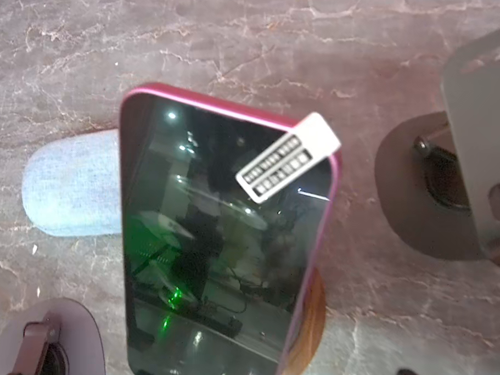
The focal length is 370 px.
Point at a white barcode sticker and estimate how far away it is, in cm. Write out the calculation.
Location: (307, 143)
Opposite edges: (246, 192), (329, 127)
Size in the image = sqrt((329 - 246)^2 + (192 - 127)^2) = 105 px
Physical size: about 3.0 cm
Depth = focal length * physical size / size in the image = 370 * 3.0 / 105 = 10.6 cm
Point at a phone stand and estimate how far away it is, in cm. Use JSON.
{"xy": [475, 163], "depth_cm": 14.7}
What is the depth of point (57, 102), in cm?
30.8
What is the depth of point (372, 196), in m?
0.22
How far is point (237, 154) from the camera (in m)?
0.11
